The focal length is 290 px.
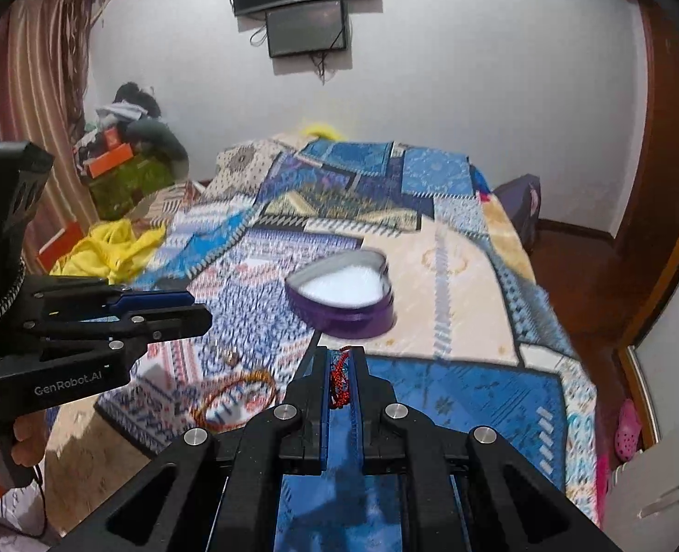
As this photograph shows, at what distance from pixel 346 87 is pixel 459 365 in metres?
1.476

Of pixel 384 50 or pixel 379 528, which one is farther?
pixel 384 50

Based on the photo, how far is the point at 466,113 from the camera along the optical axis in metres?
1.205

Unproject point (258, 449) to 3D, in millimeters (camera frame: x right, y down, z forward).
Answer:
(-20, 44, 60)

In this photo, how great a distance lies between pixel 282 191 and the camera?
0.556 m

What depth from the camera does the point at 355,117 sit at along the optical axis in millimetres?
1340

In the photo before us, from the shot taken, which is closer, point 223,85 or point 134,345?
point 134,345

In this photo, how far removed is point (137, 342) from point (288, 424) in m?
0.086

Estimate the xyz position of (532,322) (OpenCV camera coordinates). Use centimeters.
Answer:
(18.4, 4.3, 22.5)

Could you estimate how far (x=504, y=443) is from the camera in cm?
5.9

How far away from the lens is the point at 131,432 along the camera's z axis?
0.145 metres

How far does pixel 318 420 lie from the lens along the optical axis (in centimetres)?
7.6

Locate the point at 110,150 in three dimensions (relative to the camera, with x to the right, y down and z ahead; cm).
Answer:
(-126.6, -71.8, 109.5)

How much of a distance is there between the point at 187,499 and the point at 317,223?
0.382 metres

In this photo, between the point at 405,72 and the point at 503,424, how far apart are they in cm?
150.7

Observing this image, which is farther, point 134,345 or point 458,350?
point 458,350

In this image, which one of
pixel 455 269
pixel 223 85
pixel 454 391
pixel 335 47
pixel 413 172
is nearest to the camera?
pixel 454 391

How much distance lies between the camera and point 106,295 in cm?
13.5

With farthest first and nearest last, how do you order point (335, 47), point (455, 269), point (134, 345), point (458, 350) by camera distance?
point (335, 47), point (455, 269), point (458, 350), point (134, 345)

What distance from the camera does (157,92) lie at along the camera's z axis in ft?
4.224

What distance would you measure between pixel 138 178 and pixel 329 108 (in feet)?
3.838

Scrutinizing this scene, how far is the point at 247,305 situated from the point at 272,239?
13.3 cm

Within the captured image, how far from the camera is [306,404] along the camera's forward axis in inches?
3.26
